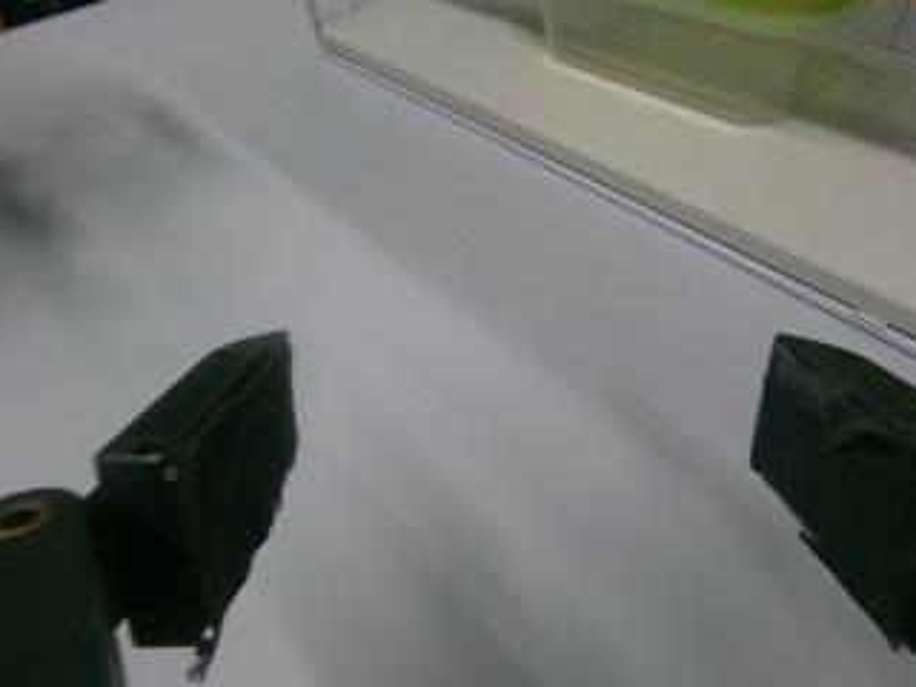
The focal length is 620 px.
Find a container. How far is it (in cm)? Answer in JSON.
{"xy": [739, 58], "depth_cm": 23.9}
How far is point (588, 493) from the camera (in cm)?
17.3
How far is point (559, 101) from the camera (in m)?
0.288
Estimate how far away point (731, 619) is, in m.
0.148
